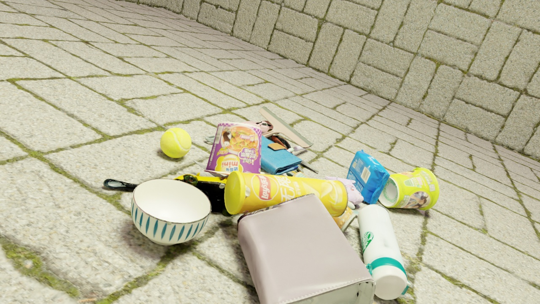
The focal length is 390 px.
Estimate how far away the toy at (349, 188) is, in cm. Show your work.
Edge pixels: (327, 176), (357, 205)
True span across the view ≈ 10.1 cm
Span in pixels = sqrt((357 - 327)^2 + (205 - 176)^2) = 42 px
Distance = focal length * true span / span in pixels = 390 * 10.1 / 42 = 93.8 cm
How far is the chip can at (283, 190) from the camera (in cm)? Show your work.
Edge pixels: (224, 192), (347, 195)
True span across the view ≈ 21.5 cm
Span in pixels = sqrt((347 - 224)^2 + (195 - 192)^2) = 123 px
Distance = focal length * true span / span in pixels = 390 * 21.5 / 123 = 68.2 cm
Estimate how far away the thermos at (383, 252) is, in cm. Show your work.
Edge pixels: (366, 205), (394, 299)
True span across the view ≈ 17.8 cm
Span in pixels = sqrt((394 - 366)^2 + (299 - 205)^2) = 98 px
Distance = focal length * true span / span in pixels = 390 * 17.8 / 98 = 70.8 cm
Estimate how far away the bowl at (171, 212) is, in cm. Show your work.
Edge pixels: (131, 212), (210, 212)
True span across the view ≈ 12.0 cm
Span in pixels = 210 - 131 = 79 px
Distance = focal length * true span / span in pixels = 390 * 12.0 / 79 = 59.2 cm
